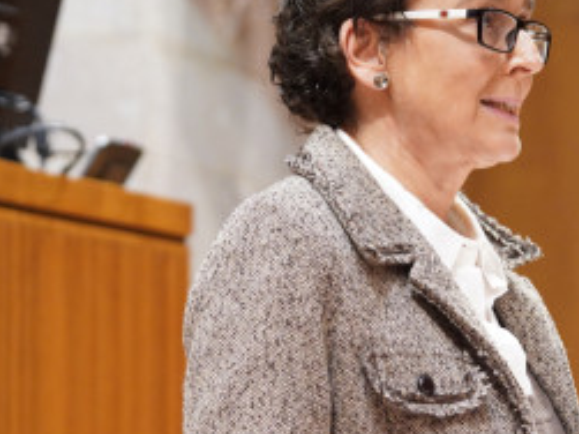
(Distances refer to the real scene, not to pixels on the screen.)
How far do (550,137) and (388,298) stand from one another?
696cm

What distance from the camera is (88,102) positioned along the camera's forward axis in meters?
8.07

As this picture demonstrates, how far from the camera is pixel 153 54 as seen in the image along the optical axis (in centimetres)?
798

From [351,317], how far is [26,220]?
245 centimetres

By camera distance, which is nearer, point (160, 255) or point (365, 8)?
point (365, 8)

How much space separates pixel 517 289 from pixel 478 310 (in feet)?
0.75

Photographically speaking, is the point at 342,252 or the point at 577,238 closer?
the point at 342,252

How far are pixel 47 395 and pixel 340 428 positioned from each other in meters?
2.52

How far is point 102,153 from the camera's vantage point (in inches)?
254

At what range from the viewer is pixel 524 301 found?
11.8 ft

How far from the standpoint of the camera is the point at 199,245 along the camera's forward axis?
27.7ft

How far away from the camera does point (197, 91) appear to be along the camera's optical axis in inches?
326

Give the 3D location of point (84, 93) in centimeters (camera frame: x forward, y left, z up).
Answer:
(808, 46, 28)

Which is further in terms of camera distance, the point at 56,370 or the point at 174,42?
the point at 174,42

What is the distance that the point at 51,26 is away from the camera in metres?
7.12

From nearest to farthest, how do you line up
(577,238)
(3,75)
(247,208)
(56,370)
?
(247,208) < (56,370) < (3,75) < (577,238)

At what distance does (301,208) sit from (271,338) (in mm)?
232

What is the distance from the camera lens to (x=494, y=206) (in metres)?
10.2

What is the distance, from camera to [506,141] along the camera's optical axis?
3408mm

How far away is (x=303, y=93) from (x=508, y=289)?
0.31m

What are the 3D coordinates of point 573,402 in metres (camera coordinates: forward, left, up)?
(3.47, -0.28, -0.18)

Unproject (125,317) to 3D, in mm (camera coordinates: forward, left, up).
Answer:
(6018, 274, -168)

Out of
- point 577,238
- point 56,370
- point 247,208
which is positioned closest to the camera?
point 247,208
